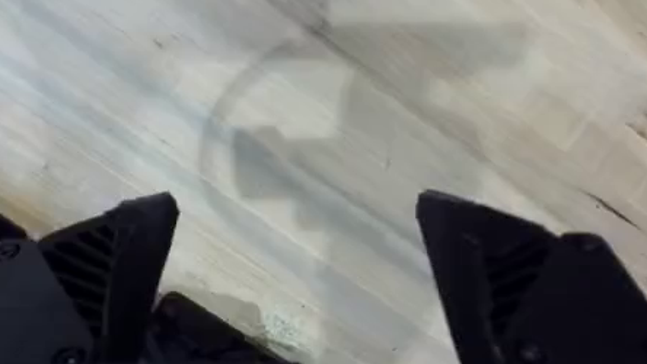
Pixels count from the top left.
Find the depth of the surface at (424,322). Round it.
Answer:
The surface at (424,322) sits about 0.48 m away.
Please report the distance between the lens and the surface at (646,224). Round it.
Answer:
The depth is 0.46 m.
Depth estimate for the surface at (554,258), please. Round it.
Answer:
That's 0.13 m.
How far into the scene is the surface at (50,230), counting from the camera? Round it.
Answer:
Estimated at 0.44 m.
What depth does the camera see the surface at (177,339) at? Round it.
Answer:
Roughly 0.45 m.
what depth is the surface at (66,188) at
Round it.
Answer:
About 0.43 m.
